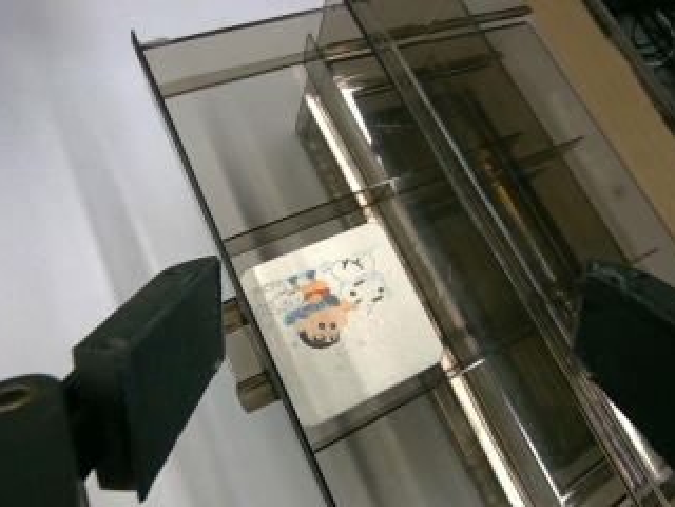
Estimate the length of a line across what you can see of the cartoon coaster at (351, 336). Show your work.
Real size: about 5.5 cm
Edges: (304, 247), (376, 393)
Apparent size = sqrt((376 - 304)^2 + (393 - 247)^2) = 163 px
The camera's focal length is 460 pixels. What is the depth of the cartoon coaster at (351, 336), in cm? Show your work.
Distance from the camera = focal length * real size / apparent size = 460 * 5.5 / 163 = 15.5 cm
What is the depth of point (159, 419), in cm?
7.1
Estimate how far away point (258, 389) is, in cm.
13.5
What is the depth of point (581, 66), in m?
0.355
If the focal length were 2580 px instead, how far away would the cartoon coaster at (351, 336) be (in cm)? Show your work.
Distance from the camera = focal length * real size / apparent size = 2580 * 5.5 / 163 = 87.1 cm
